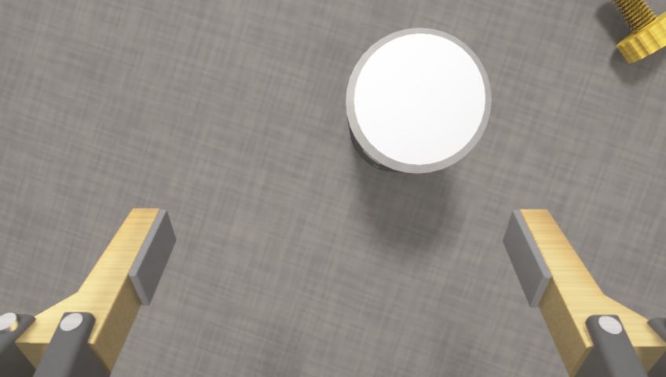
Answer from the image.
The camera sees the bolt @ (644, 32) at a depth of 27.4 cm.
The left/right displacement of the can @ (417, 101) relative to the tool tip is 3.5 cm to the right.
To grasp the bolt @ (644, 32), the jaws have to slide right.
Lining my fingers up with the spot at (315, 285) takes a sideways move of 1.6 cm to the left.
